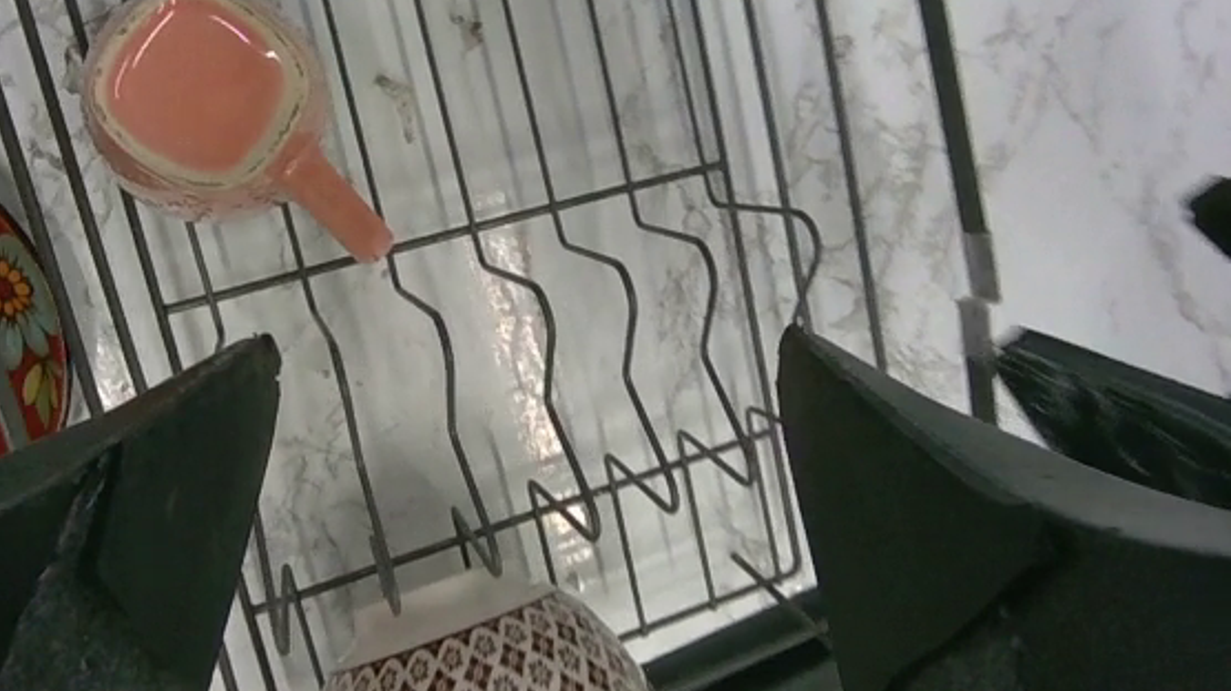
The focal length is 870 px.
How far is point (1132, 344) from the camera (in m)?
0.428
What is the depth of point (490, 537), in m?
0.336
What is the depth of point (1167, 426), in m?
0.163
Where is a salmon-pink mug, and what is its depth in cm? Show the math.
Pixel: (209, 98)
Endpoints: (121, 181), (328, 98)
Apparent size = √((328 − 121)² + (181 − 98)²) = 223 px
Real size ≈ 5.2 cm
Depth = focal length × real size / apparent size = 870 × 5.2 / 223 = 20.3 cm
